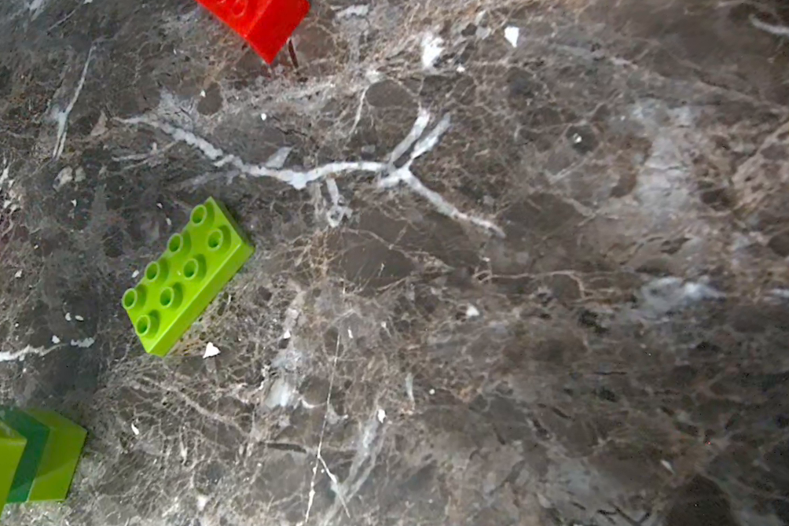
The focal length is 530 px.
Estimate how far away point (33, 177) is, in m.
0.331
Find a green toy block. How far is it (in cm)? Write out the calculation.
Position in the image: (207, 252)
Edges: (137, 333), (231, 221)
Apparent size = √((231 - 137)² + (333 - 221)²) = 146 px
Actual size ≈ 6.3 cm
Distance = focal length × actual size / apparent size = 530 × 6.3 / 146 = 22.9 cm
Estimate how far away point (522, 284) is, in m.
0.170
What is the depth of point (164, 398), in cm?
23.4
